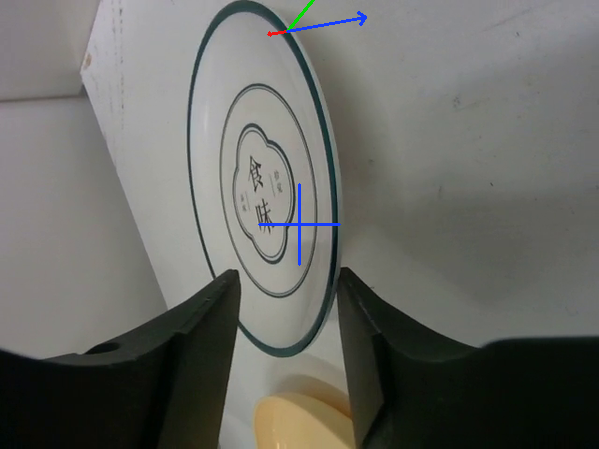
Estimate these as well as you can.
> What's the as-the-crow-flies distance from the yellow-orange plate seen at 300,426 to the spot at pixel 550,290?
Around 23.4 centimeters, point to point.
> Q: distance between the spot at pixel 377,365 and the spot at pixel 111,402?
roughly 4.5 centimeters
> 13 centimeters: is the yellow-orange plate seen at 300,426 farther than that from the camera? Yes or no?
Yes.
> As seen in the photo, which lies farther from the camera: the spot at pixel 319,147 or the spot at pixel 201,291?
I'd go with the spot at pixel 319,147.
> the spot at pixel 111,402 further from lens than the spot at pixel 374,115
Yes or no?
No.
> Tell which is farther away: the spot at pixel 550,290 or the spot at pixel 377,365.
The farther one is the spot at pixel 550,290.
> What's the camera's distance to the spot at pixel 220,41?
About 18.9 centimeters.
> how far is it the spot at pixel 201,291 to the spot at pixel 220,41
Close to 13.7 centimeters.
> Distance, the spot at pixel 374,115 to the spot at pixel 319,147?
Estimated: 2.7 centimeters.
